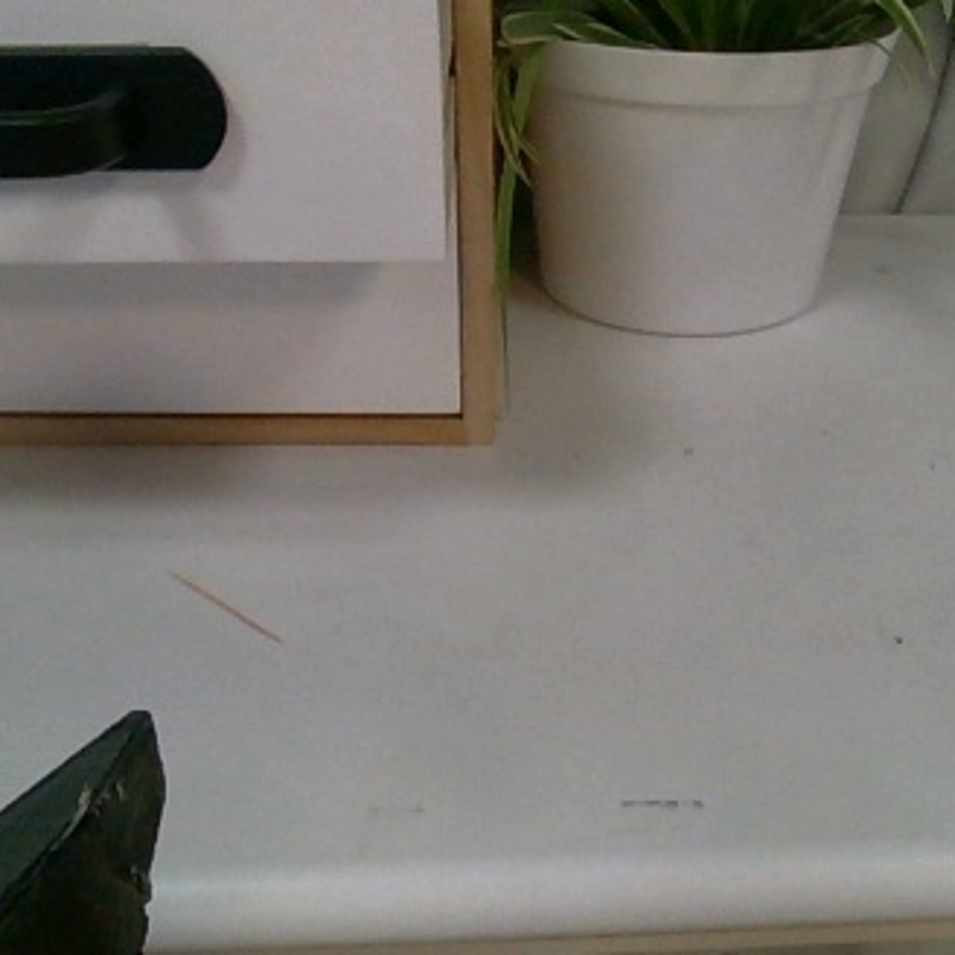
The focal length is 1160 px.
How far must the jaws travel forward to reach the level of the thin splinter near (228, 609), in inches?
8.6 in
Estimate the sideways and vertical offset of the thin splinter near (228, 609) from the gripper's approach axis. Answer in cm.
left 10.0 cm, down 14.7 cm
